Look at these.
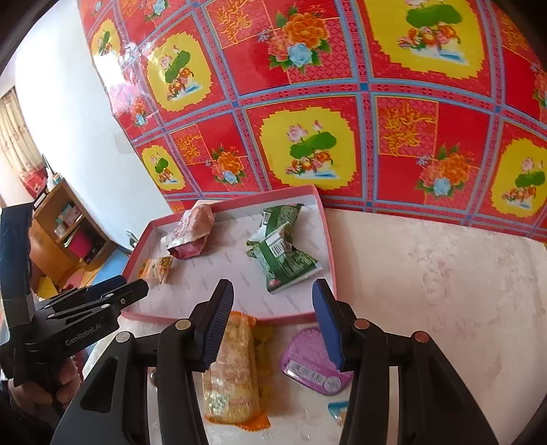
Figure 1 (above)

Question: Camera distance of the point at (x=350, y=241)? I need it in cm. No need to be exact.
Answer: 23 centimetres.

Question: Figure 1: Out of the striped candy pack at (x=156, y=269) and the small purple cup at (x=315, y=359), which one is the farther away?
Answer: The striped candy pack.

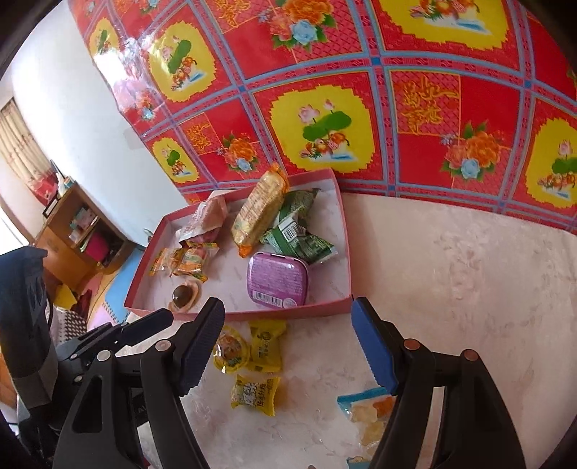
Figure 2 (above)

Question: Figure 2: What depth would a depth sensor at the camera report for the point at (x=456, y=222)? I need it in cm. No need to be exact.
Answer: 19 centimetres.

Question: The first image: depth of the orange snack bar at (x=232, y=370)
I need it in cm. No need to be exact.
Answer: 12 centimetres.

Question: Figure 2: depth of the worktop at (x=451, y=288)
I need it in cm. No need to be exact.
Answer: 15 centimetres.

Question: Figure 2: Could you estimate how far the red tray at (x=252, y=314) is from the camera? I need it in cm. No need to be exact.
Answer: 17 centimetres.

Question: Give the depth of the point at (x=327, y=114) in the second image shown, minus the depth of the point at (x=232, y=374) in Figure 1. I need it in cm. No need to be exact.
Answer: 8 centimetres.

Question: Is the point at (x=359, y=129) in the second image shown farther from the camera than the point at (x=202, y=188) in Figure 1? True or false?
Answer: False.

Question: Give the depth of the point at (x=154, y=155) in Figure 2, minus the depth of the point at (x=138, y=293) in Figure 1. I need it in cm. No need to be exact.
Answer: 21 centimetres.

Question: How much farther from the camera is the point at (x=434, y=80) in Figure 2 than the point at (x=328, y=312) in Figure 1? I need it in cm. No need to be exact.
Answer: 3 centimetres.

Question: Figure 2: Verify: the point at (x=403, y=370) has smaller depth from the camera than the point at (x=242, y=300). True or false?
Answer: True.

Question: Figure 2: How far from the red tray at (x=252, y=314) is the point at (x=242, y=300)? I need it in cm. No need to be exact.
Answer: 4 centimetres.

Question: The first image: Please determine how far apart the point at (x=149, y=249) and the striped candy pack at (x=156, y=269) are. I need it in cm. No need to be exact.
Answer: 8 centimetres.

